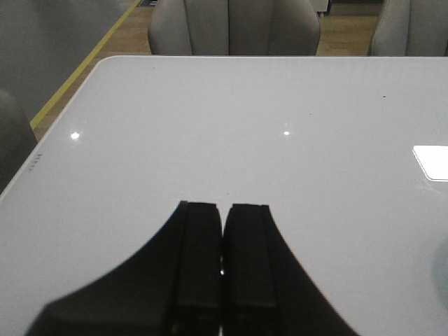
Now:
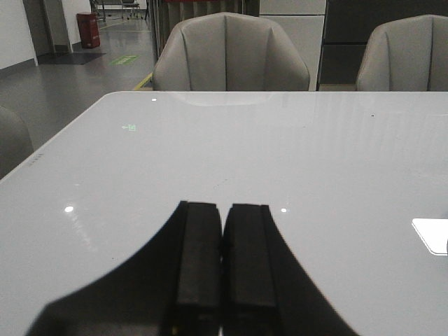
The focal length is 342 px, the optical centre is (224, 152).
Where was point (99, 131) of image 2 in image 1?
[98, 117]
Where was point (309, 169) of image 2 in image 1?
[312, 174]
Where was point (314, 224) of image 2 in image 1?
[313, 252]
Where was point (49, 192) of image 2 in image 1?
[55, 207]
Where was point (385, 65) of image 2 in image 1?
[403, 18]
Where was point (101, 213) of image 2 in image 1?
[108, 235]
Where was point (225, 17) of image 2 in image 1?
out of view
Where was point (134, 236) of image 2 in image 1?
hidden
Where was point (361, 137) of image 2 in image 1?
[368, 128]
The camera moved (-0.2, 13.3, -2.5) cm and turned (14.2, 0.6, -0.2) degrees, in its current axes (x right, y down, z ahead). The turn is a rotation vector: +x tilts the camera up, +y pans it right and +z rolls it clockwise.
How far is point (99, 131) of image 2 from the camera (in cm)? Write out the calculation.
In image 1: (98, 117)
Lens distortion: small
Corrected for the turn = (98, 117) rotated by (-14.2, -0.6, 0.2) degrees = (93, 202)
Disparity in y = 202 - 131 = 71 px
Pixels from centre = 202 - 152 = 50 px
Depth = (focal length · move down - pixels from centre · move ahead) / disparity = (342 · 13.3 - 50 · (-2.5)) / 71 = (4548.6 - (-125)) / 71 = 4673.6 / 71 = 65.8 cm
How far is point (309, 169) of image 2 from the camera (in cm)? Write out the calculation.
In image 1: (312, 174)
Lens distortion: small
Corrected for the turn = (312, 174) rotated by (-14.2, -0.6, 0.2) degrees = (312, 262)
Disparity in y = 262 - 169 = 93 px
Pixels from centre = 262 - 152 = 110 px
Depth = (focal length · move down - pixels from centre · move ahead) / disparity = (342 · 13.3 - 110 · (-2.5)) / 93 = (4548.6 - (-275)) / 93 = 4823.6 / 93 = 51.9 cm
